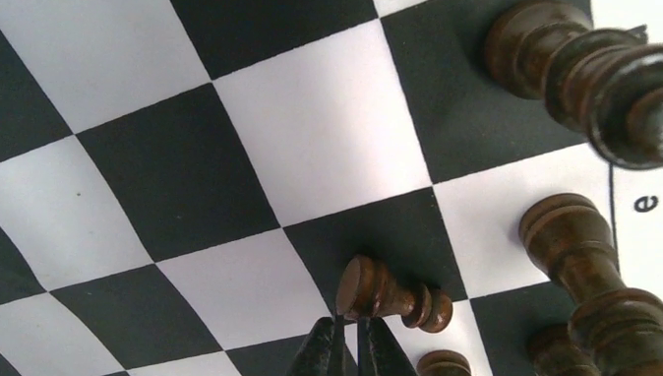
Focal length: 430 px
Work out which of the spot at pixel column 210, row 354 and the spot at pixel column 294, row 261 is closer to the camera. Return JSON. -> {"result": "spot at pixel column 294, row 261"}
Work out which of the spot at pixel column 299, row 373 and the spot at pixel column 572, row 159 is closer to the camera. Return JSON. -> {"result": "spot at pixel column 299, row 373"}
In this picture, how far from the camera is the dark pawn at column 394, row 296? Answer in inches. Return JSON. -> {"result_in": 4.1}
What's the distance to the spot at pixel column 461, row 109 from the camera position? Answer in inches. Return JSON. -> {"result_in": 3.4}
depth from camera for the spot at pixel column 485, row 219
Answer in inches. Return JSON. -> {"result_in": 3.9}
At what distance from the camera does the spot at pixel column 558, row 161 appear? Answer in inches. Return JSON. -> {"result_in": 3.6}
What is the direct line distance between the dark pawn at column 394, row 296 and the spot at pixel column 299, row 373? Answer in inches. Return JSON. -> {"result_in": 1.7}
